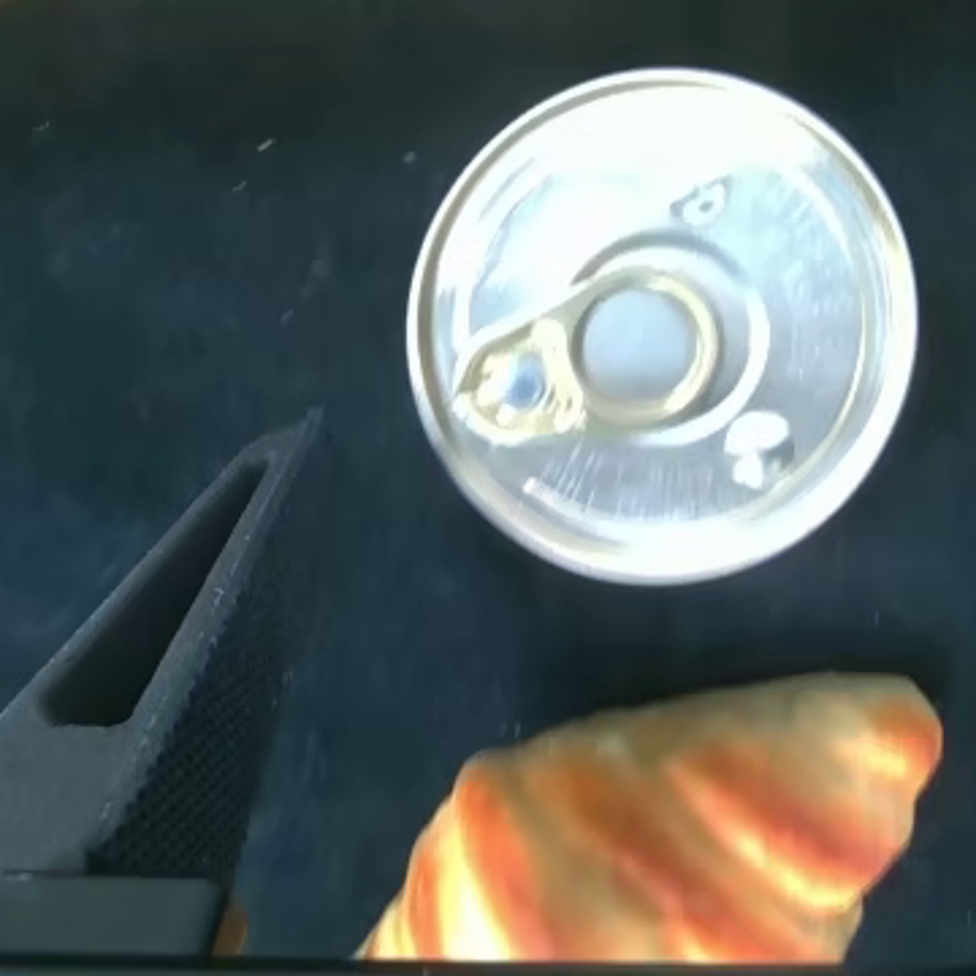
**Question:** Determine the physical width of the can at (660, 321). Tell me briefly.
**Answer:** Somewhere near 0.067 m.

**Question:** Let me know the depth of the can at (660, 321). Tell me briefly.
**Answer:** About 0.117 m from the camera.

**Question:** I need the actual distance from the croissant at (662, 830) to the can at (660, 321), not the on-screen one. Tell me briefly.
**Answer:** Just about 0.084 m.

